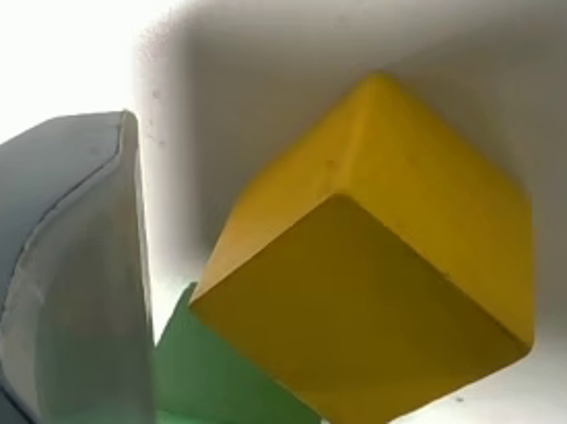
Question: Which is further off, the spot at pixel (x=442, y=260) or the spot at pixel (x=516, y=106)? Use a full sentence.
Answer: From the camera's viewpoint, the farther of the spot at pixel (x=442, y=260) and the spot at pixel (x=516, y=106) is the spot at pixel (x=516, y=106).

Question: Which is further off, the spot at pixel (x=539, y=266) or the yellow cube at (x=376, y=258)? Use a full sentence.
Answer: From the camera's viewpoint, the farther of the spot at pixel (x=539, y=266) and the yellow cube at (x=376, y=258) is the spot at pixel (x=539, y=266).

Question: Which is further off, the spot at pixel (x=547, y=108) or the spot at pixel (x=324, y=231)? Use a full sentence.
Answer: From the camera's viewpoint, the farther of the spot at pixel (x=547, y=108) and the spot at pixel (x=324, y=231) is the spot at pixel (x=547, y=108).

Question: Which is further off, the spot at pixel (x=330, y=5) or the spot at pixel (x=485, y=400)? Use a full sentence.
Answer: From the camera's viewpoint, the farther of the spot at pixel (x=330, y=5) and the spot at pixel (x=485, y=400) is the spot at pixel (x=485, y=400).

Question: If I drew a straight line from the spot at pixel (x=516, y=106) to the yellow cube at (x=376, y=258), how long would it be? Roughly is fine. Use a full sentence.
Answer: Measured in 3D, the distance from the spot at pixel (x=516, y=106) to the yellow cube at (x=376, y=258) is 0.04 meters.

